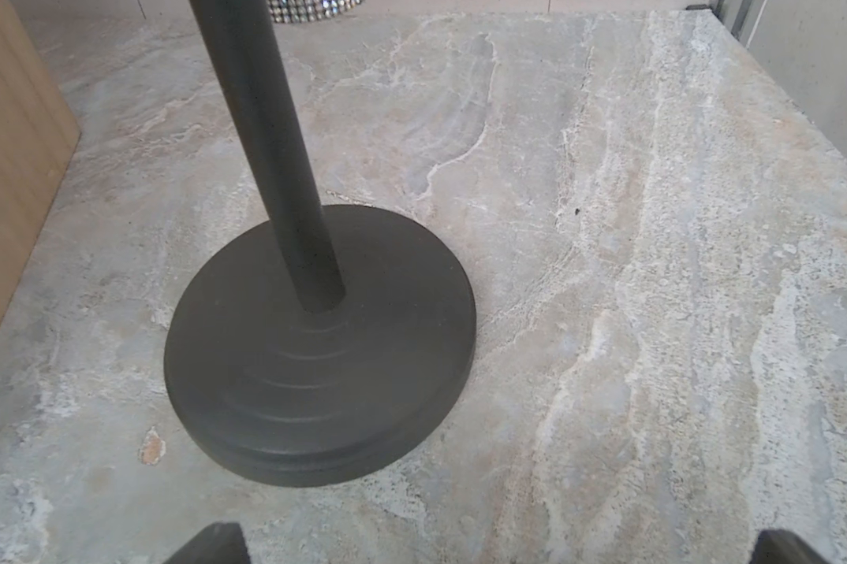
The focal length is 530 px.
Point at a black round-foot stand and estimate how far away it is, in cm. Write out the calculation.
Location: (305, 395)
Opposite edges: (167, 388), (474, 306)
Size in the image = √((474 - 167)² + (388 - 306)²) = 318 px
Real size ≈ 11.1 cm
Distance = focal length · real size / size in the image = 530 · 11.1 / 318 = 18.5 cm
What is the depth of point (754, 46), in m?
0.43
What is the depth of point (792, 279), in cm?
24.5
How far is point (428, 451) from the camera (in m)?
0.19
